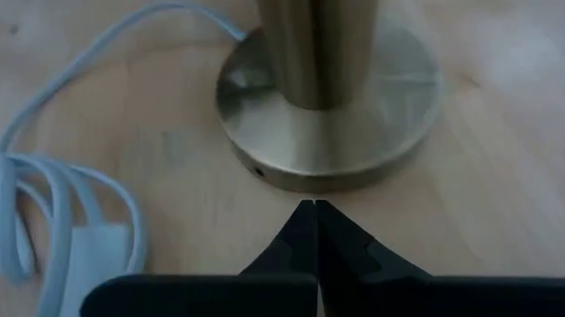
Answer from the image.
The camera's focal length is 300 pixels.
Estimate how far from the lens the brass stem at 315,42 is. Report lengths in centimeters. 9.8 cm
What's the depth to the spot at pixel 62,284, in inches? 4.2 in
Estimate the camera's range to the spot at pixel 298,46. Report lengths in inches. 4.0 in
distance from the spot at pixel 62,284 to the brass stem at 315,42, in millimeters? 124 mm
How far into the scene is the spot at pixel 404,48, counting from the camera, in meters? 0.134 m
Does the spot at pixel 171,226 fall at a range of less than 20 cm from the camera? yes
